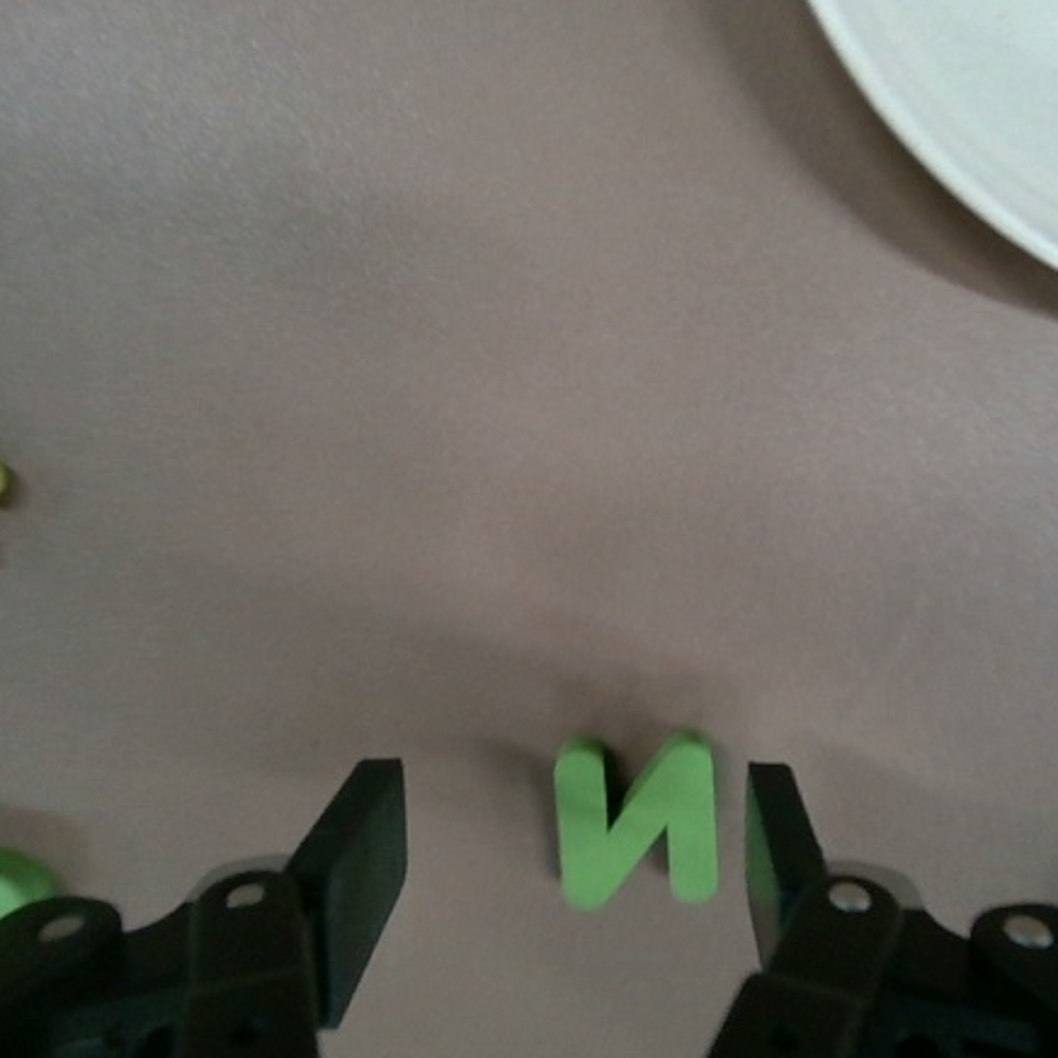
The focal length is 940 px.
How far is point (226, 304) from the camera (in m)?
0.167
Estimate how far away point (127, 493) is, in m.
0.172
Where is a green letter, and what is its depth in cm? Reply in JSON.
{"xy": [668, 801], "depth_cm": 17.3}
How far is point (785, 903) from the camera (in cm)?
12.1
